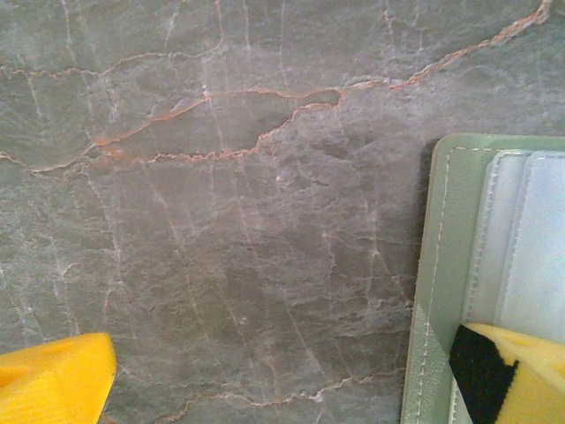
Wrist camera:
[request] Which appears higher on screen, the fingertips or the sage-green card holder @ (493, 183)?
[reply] the sage-green card holder @ (493, 183)
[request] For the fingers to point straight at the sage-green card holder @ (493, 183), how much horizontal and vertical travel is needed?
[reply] 5.2 centimeters to the right / 4.1 centimeters up
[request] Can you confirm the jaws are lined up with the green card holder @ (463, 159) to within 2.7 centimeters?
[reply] no
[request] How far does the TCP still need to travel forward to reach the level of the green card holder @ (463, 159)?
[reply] 1.7 centimeters
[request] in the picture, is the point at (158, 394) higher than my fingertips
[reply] no
